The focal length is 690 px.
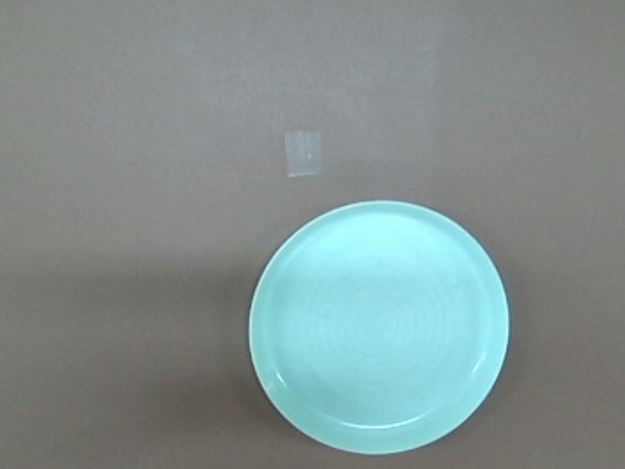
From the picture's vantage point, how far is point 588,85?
490 mm

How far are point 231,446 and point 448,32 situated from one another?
13.10 inches

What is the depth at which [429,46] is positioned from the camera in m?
0.482

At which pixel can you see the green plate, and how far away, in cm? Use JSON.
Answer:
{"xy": [379, 328], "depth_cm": 49.7}

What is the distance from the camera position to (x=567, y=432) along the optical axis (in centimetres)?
51.3

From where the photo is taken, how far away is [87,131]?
47.4cm

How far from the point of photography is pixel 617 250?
503 mm

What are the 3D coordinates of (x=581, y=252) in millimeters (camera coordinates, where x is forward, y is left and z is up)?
(502, -193, -13)

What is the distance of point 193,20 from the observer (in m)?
0.472

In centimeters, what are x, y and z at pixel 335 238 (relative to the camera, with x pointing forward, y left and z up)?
(48.8, -1.6, -0.3)

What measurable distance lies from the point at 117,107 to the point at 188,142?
0.054m

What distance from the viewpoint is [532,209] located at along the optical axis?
497 mm

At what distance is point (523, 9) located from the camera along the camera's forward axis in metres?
0.483

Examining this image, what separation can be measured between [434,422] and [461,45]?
0.267 meters

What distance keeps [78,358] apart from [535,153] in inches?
14.09
